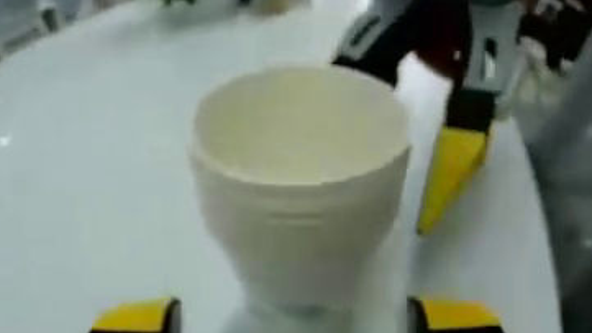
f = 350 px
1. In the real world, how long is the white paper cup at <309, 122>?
Roughly 9.2 centimetres at its longest.
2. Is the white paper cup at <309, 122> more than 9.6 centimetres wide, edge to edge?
no
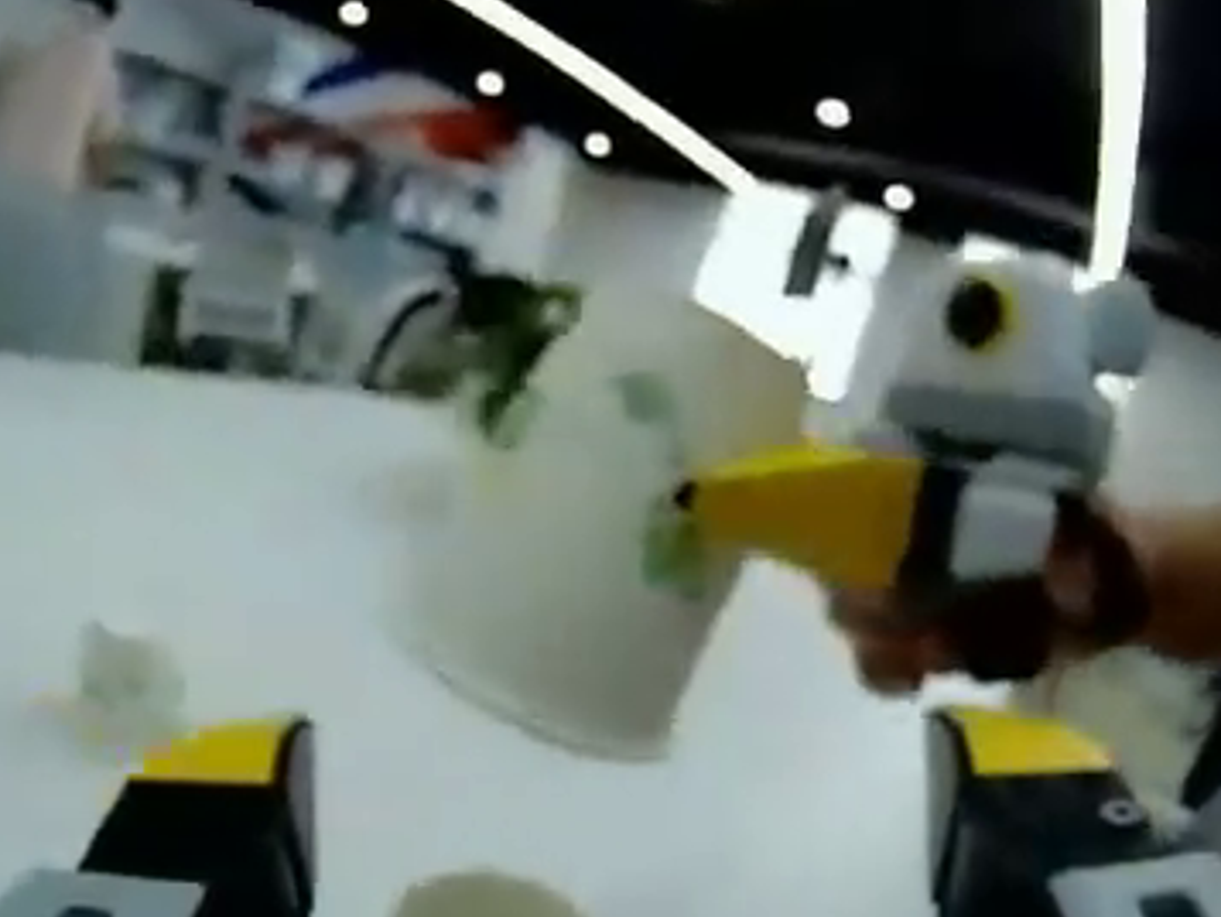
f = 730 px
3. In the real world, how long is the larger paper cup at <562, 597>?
Roughly 7.9 centimetres at its longest.
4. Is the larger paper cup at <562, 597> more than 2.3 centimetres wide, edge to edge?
yes
